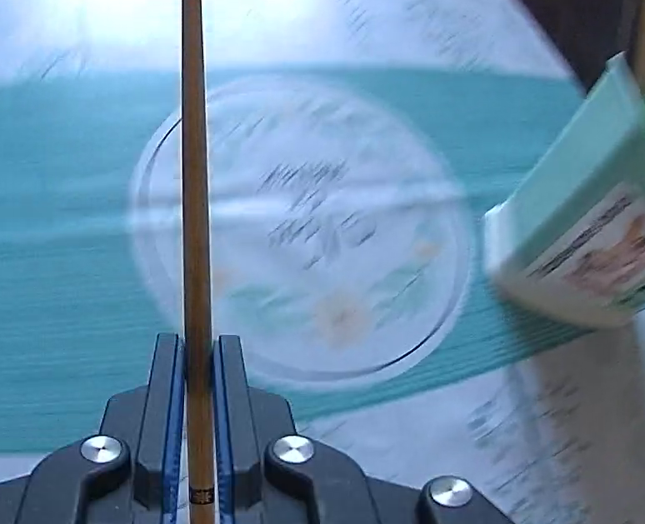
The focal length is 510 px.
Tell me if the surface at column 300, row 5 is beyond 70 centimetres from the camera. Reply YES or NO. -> NO
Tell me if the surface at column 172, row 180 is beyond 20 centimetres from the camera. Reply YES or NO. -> YES
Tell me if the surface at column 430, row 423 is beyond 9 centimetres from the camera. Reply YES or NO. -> YES
